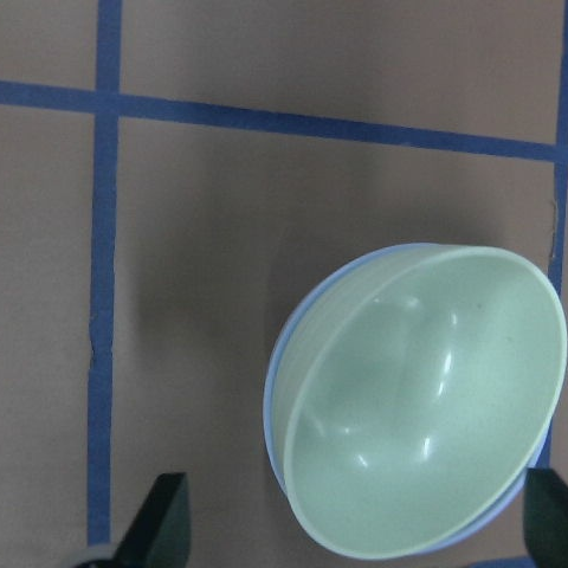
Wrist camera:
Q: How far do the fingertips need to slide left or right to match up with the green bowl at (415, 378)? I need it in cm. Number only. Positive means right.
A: +4.1
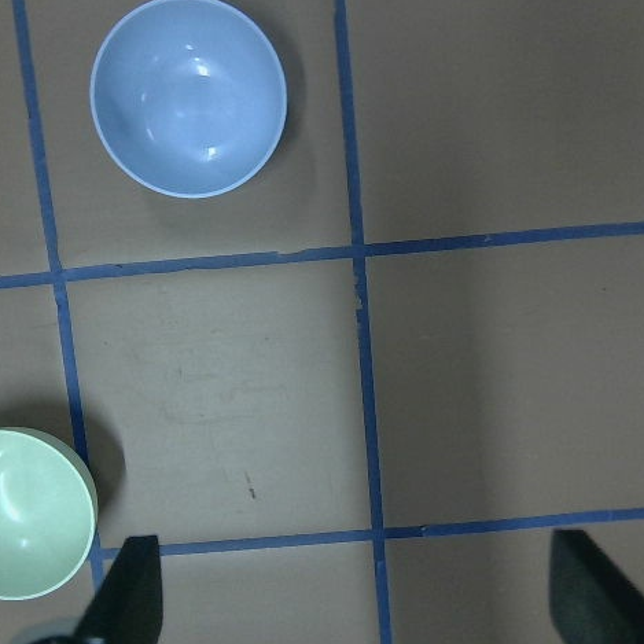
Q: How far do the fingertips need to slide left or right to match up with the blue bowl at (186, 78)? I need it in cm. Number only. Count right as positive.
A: -10.1
